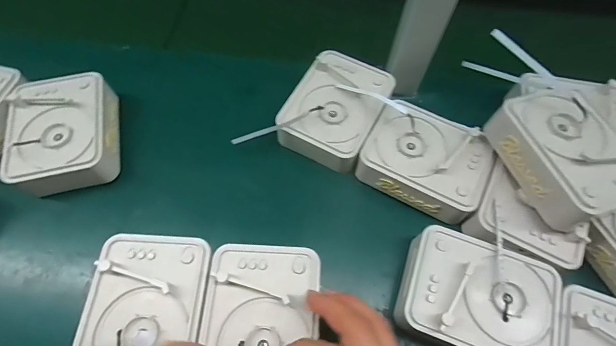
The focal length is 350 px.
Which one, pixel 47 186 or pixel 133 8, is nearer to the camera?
pixel 47 186

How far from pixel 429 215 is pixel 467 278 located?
8.4 centimetres

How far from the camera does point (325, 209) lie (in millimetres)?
411

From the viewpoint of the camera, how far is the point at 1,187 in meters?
0.375

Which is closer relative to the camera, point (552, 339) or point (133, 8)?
point (552, 339)

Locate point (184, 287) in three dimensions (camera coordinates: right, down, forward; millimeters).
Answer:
(-105, 98, 298)

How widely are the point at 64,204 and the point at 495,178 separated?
455 millimetres

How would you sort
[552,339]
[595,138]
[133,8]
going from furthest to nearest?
1. [133,8]
2. [595,138]
3. [552,339]

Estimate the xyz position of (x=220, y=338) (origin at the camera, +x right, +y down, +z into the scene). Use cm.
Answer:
(-7.1, 13.5, 28.5)

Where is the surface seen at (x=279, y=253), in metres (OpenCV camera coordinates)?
(-0.026, 0.073, 0.315)

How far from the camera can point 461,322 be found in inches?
11.68

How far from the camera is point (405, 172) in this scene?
358mm

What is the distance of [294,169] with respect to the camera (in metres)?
0.428

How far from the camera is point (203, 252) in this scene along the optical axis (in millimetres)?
313

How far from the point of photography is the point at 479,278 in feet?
1.011

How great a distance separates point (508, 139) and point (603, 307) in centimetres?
16.5

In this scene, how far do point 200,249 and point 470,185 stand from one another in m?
0.268

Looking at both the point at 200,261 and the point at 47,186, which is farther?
the point at 47,186

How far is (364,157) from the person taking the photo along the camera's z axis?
363 mm

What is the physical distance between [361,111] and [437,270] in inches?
7.13

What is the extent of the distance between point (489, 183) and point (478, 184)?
1.1 cm

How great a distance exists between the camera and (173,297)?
0.293 m

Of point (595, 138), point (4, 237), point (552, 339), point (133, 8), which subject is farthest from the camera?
point (133, 8)
